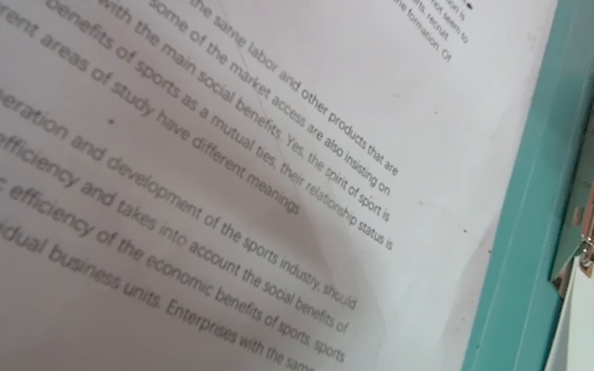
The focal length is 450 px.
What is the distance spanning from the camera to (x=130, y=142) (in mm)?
94

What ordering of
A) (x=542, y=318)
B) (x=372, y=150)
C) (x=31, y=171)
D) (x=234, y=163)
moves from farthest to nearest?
1. (x=542, y=318)
2. (x=372, y=150)
3. (x=234, y=163)
4. (x=31, y=171)

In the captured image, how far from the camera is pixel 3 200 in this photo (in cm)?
8.3

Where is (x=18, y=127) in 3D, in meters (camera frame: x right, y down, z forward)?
(-0.050, -0.010, 0.084)

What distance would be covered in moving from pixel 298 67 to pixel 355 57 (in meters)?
0.019

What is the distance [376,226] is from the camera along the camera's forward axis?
127mm

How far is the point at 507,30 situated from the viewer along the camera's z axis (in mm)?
161

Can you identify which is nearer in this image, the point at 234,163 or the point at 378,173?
the point at 234,163

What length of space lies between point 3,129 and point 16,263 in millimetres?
23

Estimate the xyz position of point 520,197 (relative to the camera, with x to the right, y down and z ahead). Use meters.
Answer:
(0.083, 0.004, 0.162)

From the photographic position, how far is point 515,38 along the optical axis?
16.3 centimetres

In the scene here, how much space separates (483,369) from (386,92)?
93 mm

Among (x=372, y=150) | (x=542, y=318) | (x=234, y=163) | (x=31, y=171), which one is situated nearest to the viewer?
(x=31, y=171)

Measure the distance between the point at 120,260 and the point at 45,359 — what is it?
0.020 metres

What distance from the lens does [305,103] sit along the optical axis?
11.5cm

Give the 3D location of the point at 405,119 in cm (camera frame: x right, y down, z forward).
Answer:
(3.3, -1.9, 13.3)

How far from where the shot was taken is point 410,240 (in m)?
0.133

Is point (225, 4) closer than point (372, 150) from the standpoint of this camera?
Yes

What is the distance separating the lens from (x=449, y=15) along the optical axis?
144 mm

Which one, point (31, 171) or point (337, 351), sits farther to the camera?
point (337, 351)

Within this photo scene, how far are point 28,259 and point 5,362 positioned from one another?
17 millimetres

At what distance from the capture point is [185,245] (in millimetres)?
99

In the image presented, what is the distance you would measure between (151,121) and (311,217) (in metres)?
0.044
